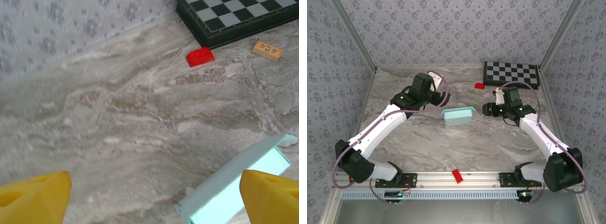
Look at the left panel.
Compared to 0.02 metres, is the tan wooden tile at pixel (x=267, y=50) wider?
Yep
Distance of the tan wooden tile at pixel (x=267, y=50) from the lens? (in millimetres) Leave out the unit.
429
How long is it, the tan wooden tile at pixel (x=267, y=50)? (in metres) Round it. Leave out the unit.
0.06
